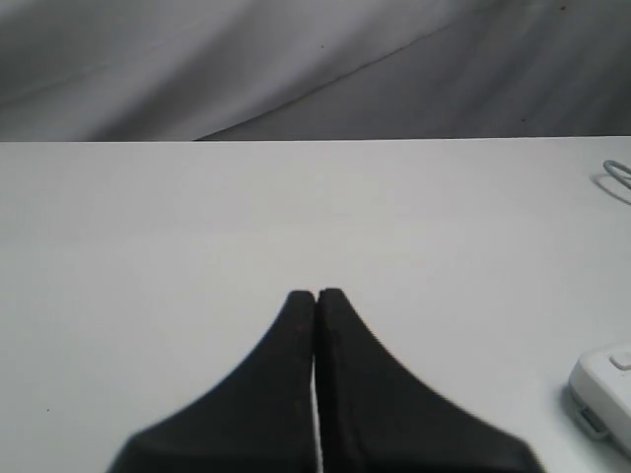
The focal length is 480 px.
depth to the power strip ... 29.9 centimeters.
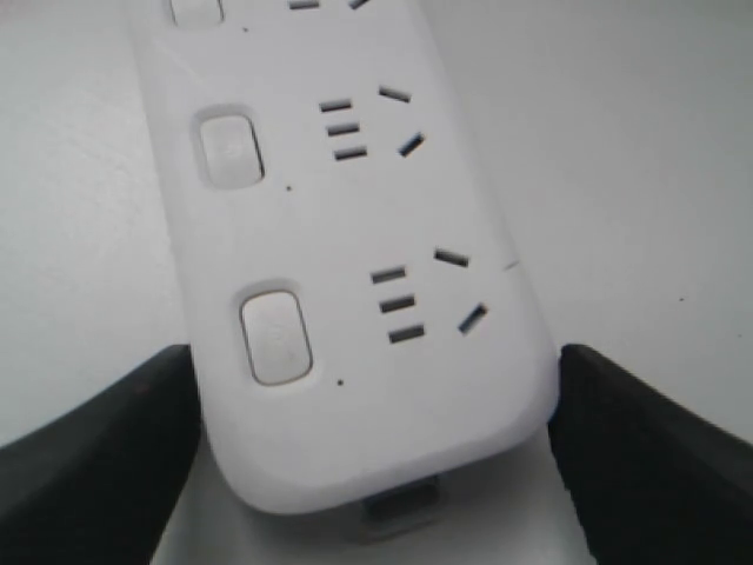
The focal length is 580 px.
depth to the power strip ... 10.8 centimeters.
